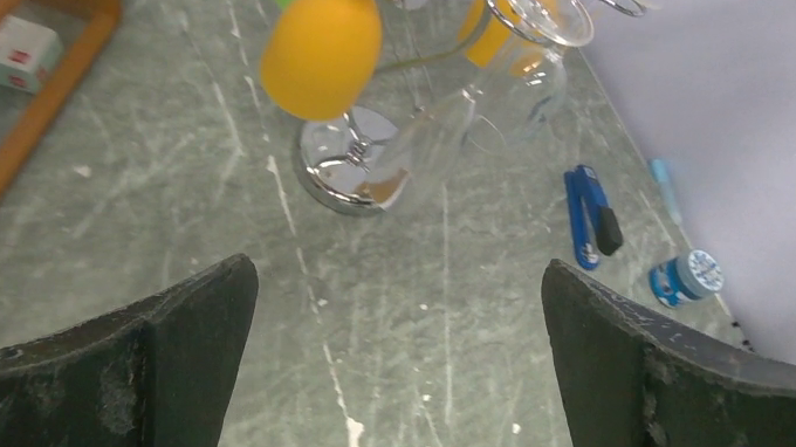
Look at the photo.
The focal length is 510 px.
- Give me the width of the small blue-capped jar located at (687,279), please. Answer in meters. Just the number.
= 0.060
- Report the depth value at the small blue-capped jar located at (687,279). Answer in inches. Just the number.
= 26.0
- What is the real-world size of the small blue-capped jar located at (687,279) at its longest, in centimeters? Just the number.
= 9.0
